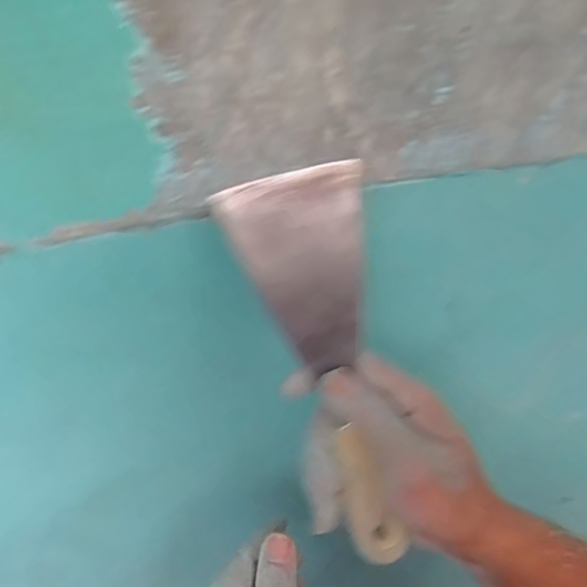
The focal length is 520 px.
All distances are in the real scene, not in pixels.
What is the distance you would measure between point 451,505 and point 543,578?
8.9 centimetres

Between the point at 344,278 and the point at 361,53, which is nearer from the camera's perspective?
the point at 361,53

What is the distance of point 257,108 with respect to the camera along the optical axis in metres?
0.243

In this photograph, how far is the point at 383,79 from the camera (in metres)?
0.247

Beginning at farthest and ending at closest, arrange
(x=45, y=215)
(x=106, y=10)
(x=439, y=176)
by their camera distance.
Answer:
(x=439, y=176)
(x=45, y=215)
(x=106, y=10)

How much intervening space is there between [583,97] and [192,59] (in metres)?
0.204

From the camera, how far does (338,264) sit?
26.3 cm

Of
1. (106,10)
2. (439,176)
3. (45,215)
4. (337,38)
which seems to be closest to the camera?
(106,10)

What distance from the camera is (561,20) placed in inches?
9.59

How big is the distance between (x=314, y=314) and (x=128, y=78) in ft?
0.451

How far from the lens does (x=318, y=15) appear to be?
22.2 cm

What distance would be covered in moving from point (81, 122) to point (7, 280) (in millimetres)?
98

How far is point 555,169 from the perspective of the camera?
30.3 cm

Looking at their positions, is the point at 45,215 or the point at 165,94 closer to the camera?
the point at 165,94

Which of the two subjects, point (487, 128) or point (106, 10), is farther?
point (487, 128)

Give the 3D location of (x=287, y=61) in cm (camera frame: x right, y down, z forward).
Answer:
(-0.3, -10.5, 23.4)

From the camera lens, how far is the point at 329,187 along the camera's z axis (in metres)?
0.256

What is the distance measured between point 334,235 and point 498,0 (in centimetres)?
12.9

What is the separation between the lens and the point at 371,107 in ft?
0.834

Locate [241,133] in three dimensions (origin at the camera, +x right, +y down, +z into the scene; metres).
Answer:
(-0.025, -0.077, 0.250)

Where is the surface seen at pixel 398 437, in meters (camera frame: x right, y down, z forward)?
(0.050, 0.069, 0.247)

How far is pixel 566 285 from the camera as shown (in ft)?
2.258

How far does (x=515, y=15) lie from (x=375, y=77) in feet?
0.228
